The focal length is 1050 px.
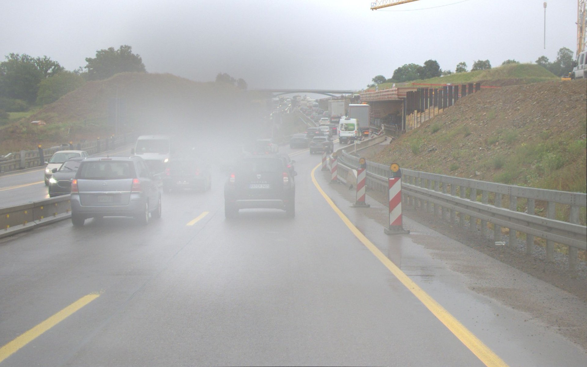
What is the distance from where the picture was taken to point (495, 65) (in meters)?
21.8

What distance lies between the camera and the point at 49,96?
22.8 metres

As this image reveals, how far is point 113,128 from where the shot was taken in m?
23.1

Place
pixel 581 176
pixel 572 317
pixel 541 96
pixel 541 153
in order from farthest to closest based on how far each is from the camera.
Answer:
pixel 541 96 → pixel 541 153 → pixel 581 176 → pixel 572 317

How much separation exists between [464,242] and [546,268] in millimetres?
5898

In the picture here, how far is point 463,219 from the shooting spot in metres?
26.1

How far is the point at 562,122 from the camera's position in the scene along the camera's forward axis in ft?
149

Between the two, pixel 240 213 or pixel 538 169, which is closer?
pixel 240 213

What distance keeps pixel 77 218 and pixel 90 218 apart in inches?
18.8

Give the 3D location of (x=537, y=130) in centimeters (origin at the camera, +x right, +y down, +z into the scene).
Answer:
(1123, -226, 4788)

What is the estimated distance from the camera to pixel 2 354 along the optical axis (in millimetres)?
8203

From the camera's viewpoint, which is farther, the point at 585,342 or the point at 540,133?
the point at 540,133

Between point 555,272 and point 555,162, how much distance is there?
20919 millimetres

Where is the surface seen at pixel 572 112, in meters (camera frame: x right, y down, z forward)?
(12.39, -2.94, 46.20)

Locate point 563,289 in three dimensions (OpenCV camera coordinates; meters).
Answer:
(3.39, 1.36, 13.06)

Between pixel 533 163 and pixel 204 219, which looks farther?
pixel 533 163

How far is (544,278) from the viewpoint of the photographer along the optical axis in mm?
14399

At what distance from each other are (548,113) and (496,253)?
33442mm

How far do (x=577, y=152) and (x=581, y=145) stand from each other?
42cm

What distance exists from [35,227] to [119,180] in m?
2.09

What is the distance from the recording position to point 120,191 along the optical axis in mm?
23124

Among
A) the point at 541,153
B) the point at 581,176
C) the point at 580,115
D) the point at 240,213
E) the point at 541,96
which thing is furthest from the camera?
the point at 541,96

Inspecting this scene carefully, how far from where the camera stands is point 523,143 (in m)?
46.6
